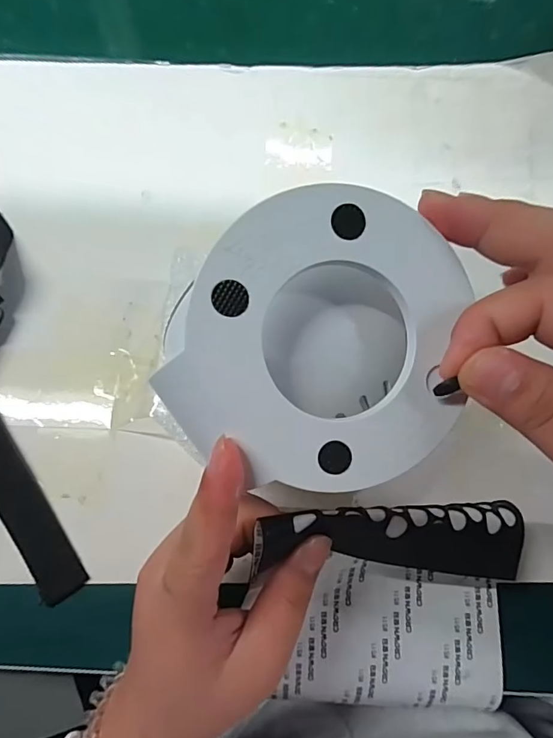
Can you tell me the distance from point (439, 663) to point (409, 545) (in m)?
0.083

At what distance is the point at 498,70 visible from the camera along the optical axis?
0.340 metres

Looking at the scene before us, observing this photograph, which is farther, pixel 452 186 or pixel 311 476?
pixel 452 186

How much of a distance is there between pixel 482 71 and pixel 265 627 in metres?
0.387

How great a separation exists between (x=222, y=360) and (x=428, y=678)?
0.200m

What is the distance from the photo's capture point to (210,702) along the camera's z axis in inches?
6.02

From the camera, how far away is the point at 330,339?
0.157 m

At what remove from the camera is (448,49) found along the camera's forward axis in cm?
36.3

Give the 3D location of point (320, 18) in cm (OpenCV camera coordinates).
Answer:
(3.5, -27.1, 38.0)

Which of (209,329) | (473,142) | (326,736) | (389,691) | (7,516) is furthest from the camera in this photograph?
(473,142)

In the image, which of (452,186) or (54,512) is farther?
(452,186)

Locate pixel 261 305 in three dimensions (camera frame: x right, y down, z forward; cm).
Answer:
(-0.4, -1.8, 13.8)

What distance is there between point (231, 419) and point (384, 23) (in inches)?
14.71

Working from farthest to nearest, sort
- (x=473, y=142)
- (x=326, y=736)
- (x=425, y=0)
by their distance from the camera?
(x=425, y=0)
(x=473, y=142)
(x=326, y=736)

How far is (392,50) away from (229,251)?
32.7 cm

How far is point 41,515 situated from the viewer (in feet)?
0.814

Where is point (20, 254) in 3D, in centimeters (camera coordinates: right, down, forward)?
(-16.1, -7.0, 30.1)

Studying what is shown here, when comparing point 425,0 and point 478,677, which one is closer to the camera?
point 478,677

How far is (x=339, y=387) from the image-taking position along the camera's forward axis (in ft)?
0.525

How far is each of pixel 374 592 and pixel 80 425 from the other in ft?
0.614

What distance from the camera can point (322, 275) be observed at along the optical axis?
0.490 feet

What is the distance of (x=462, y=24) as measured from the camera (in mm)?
368

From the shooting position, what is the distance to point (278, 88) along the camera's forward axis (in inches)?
13.36
